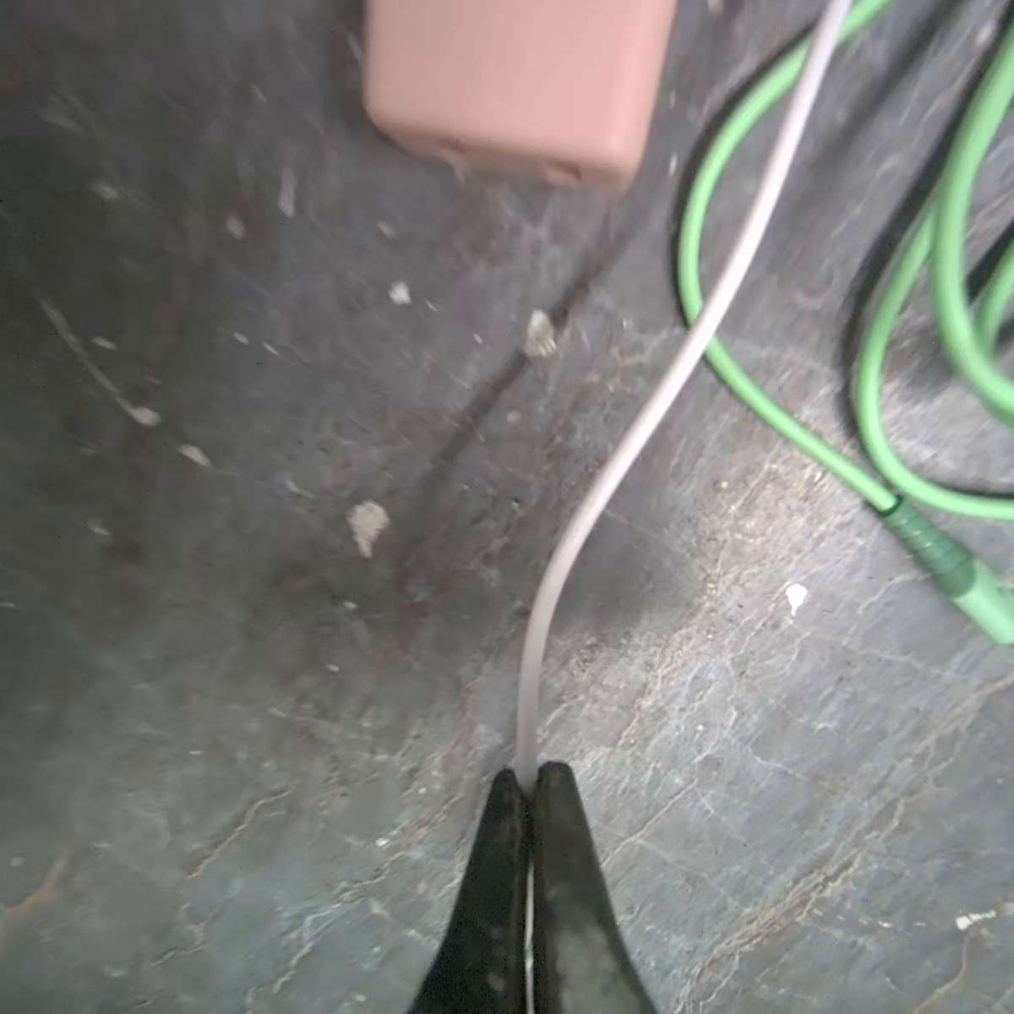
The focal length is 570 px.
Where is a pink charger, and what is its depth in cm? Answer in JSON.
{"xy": [515, 80], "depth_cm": 7.7}
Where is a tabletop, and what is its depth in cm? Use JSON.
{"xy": [162, 615], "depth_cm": 13.0}
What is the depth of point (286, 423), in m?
0.116
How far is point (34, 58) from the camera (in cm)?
10.2
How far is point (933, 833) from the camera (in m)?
0.128
